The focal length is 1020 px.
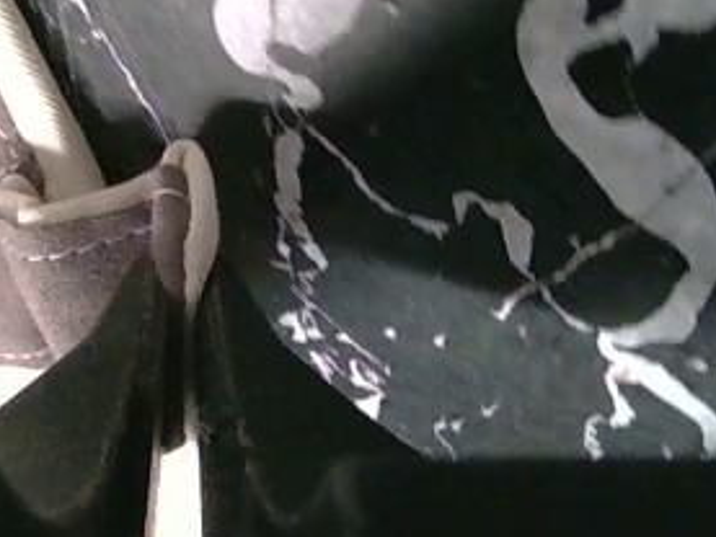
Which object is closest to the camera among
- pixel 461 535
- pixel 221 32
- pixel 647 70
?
pixel 461 535

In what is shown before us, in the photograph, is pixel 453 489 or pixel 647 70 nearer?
pixel 453 489

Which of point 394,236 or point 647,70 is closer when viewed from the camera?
point 647,70

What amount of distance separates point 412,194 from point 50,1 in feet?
0.192

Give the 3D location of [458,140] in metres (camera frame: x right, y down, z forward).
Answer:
(0.012, -0.015, 0.122)

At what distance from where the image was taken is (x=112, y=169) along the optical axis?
0.162m

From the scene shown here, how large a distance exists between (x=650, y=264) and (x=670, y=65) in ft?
0.092

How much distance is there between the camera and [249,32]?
125 millimetres

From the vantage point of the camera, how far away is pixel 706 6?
9.6cm

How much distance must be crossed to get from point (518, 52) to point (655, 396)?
52mm

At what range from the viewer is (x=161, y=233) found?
5.74 inches

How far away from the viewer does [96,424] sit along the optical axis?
0.277 feet

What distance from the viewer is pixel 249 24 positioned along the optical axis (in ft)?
0.407

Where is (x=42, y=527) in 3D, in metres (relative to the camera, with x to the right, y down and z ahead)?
(-0.013, 0.011, 0.041)

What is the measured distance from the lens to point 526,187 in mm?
123

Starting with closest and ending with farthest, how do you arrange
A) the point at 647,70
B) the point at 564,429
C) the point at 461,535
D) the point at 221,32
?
1. the point at 461,535
2. the point at 647,70
3. the point at 221,32
4. the point at 564,429

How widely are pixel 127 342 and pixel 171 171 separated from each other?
4.4cm

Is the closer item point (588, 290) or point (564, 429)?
point (588, 290)

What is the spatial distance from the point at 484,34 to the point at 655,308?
0.040 meters

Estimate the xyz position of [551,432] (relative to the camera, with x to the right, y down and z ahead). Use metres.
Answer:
(0.027, 0.023, 0.155)

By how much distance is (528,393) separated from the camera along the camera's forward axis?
150 mm

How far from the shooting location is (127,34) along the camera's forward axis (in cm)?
13.7

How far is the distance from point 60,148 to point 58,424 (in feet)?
0.272
